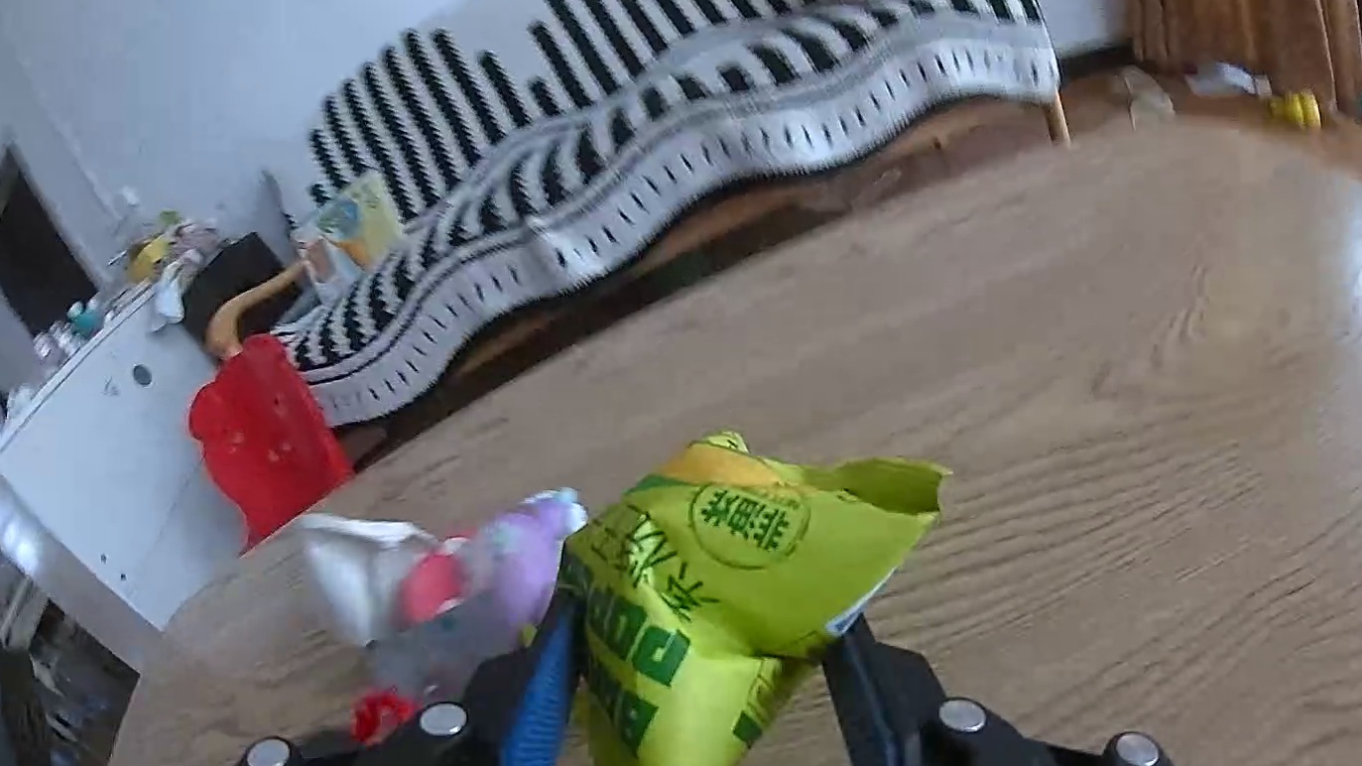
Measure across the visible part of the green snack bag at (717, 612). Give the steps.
Actual size ≈ 4.5 cm
Edges: (598, 516), (799, 679)
Size in the image = √((799 − 598)² + (679 − 516)²) = 259 px
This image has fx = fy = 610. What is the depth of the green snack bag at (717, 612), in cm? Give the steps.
Distance from the camera = focal length × actual size ÷ size in the image = 610 × 4.5 ÷ 259 = 10.6 cm
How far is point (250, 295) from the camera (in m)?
1.03
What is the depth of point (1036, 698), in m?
0.13
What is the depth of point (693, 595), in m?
0.10
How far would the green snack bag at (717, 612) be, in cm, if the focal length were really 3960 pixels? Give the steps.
Distance from the camera = focal length × actual size ÷ size in the image = 3960 × 4.5 ÷ 259 = 68.8 cm
